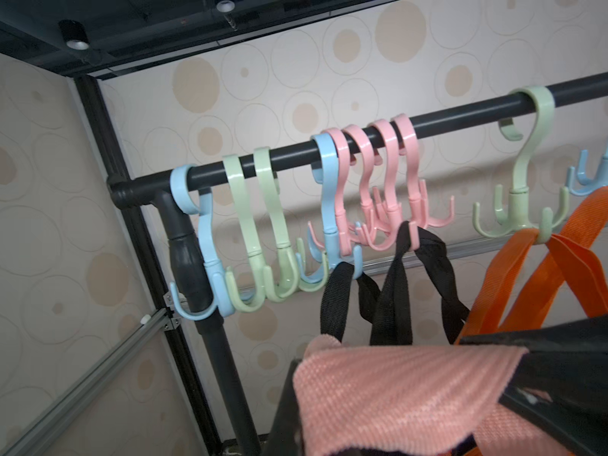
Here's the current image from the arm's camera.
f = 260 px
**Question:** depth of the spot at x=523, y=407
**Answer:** About 10.3 centimeters.

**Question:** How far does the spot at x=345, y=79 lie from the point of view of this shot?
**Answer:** 54.3 centimeters or so.

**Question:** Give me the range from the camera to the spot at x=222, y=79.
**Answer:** I'd say 55.0 centimeters.

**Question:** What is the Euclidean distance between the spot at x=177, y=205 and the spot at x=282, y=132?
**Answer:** ~40.4 centimeters

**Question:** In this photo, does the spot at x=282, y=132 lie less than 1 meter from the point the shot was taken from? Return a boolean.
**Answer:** true

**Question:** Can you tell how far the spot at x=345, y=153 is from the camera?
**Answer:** 20.8 centimeters or so.

